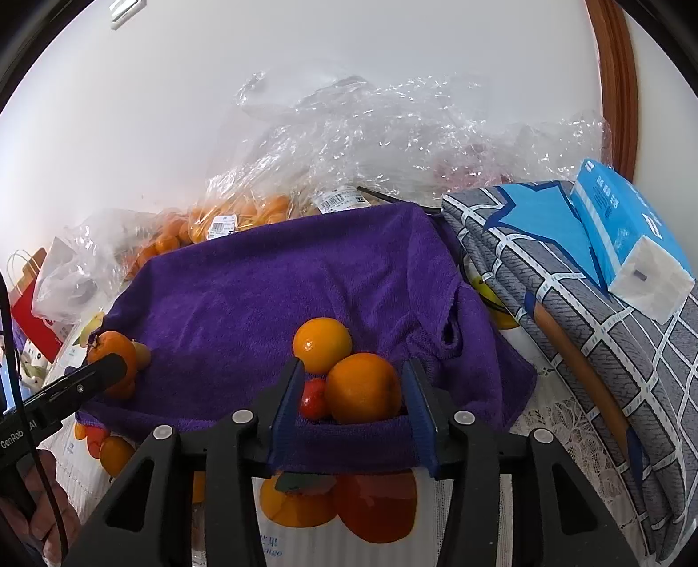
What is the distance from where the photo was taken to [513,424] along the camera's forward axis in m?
0.11

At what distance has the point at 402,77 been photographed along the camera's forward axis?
0.955ft

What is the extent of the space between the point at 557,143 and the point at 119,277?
0.67 m

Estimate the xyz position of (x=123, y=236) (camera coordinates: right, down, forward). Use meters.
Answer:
(-0.326, -0.073, 0.293)

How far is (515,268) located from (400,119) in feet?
0.85

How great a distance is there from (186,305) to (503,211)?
1.002 ft

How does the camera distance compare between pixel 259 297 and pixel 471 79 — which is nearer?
pixel 259 297

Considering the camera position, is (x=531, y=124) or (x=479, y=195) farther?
(x=531, y=124)

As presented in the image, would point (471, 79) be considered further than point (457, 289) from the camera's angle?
Yes

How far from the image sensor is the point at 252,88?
0.30 m

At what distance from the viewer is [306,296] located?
0.22m

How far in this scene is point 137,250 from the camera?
31.2cm

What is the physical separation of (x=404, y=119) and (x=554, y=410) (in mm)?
347

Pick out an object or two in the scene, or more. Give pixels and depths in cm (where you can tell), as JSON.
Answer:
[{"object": "yellow-orange fruit", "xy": [322, 345], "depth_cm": 15.0}, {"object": "blue tissue pack", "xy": [628, 233]}, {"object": "small red fruit", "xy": [313, 397], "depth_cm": 13.0}, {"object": "towel", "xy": [268, 287], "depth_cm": 24.2}, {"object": "grey checked cloth", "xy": [571, 304], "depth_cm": 11.1}]

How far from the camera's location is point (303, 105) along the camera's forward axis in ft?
1.04

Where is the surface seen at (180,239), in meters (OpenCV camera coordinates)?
(-0.264, -0.071, 0.367)

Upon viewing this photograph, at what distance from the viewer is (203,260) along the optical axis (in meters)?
0.28

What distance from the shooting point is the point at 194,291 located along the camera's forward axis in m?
0.26
